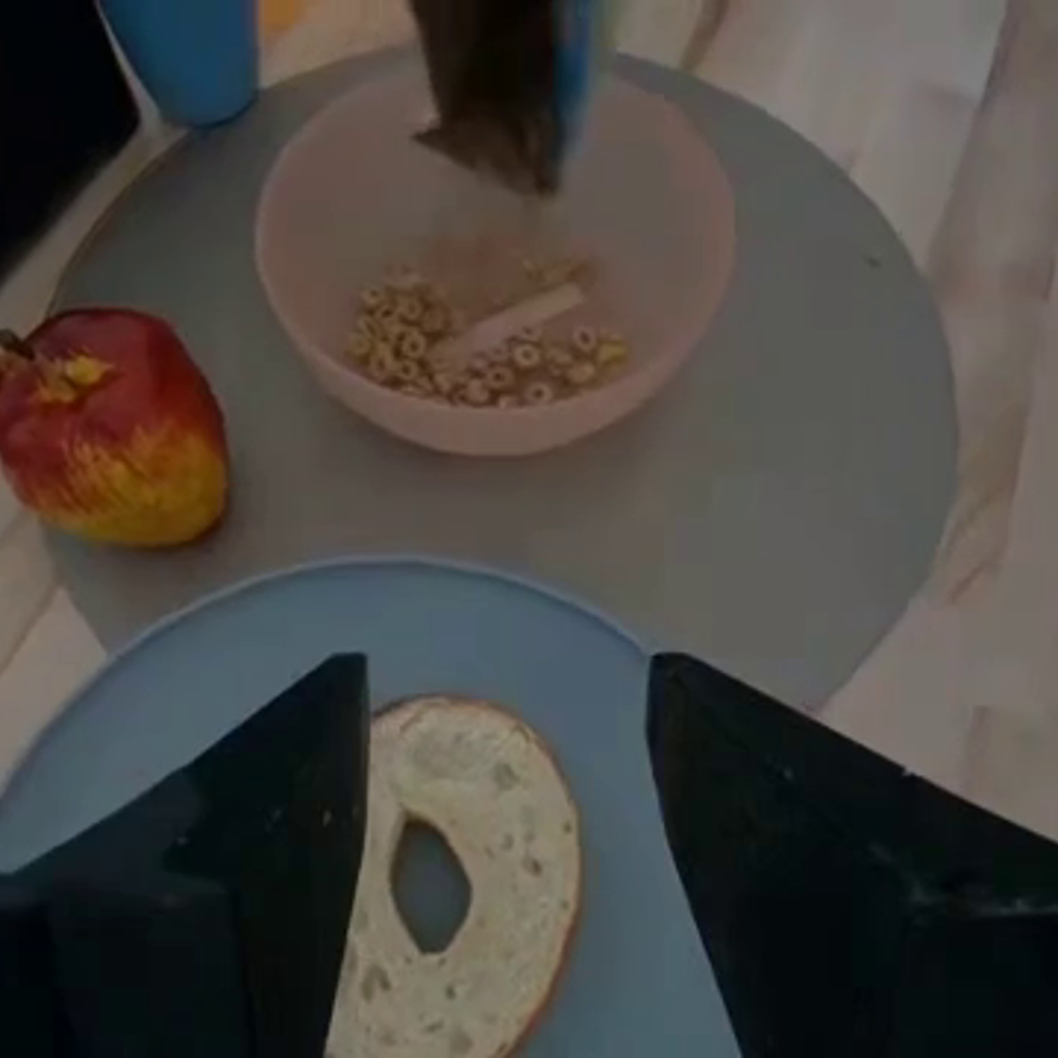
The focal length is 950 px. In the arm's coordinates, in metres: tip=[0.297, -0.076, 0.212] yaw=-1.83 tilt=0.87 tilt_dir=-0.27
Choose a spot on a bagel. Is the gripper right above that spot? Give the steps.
Bagel: at (454, 868)
Where the gripper would land: (460, 936)
Offset right in the image ≈ -0.002 m
Offset up in the image ≈ 0.021 m
Image right, in the arm's axes = (cos(yaw), sin(yaw)) = (cos(-1.83), sin(-1.83)) = (-0.256, -0.967)
Image up, in the arm's axes = (-sin(yaw), cos(yaw)) = (0.967, -0.256)
Move = offset right × image right + offset up × image up = -0.002 × (-0.256, -0.967) + 0.021 × (0.967, -0.256) = (0.021, -0.003) m
Goal = tip + move = (0.297, -0.076) + (0.021, -0.003) = (0.318, -0.079) m
Distance to move = √(0.021² + (-0.003)²) = 0.021 m
Lined up (within 0.02 m)? 0.021 ≥ 0.02, so no
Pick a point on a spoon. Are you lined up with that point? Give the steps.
Spoon: at (530, 310)
Where the gripper would land: (460, 936)
Offset right in the image ≈ 0.032 m
Offset up in the image ≈ 0.250 m
Image right, in the arm's axes = (cos(yaw), sin(yaw)) = (cos(-1.83), sin(-1.83)) = (-0.256, -0.967)
Image up, in the arm's axes = (-sin(yaw), cos(yaw)) = (0.967, -0.256)
Move = offset right × image right + offset up × image up = 0.032 × (-0.256, -0.967) + 0.250 × (0.967, -0.256) = (0.234, -0.095) m
Goal = tip + move = (0.297, -0.076) + (0.234, -0.095) = (0.531, -0.171) m
Distance to move = √(0.234² + (-0.095)²) = 0.253 m
Lined up (within 0.02 m)? 0.253 ≥ 0.02, so no
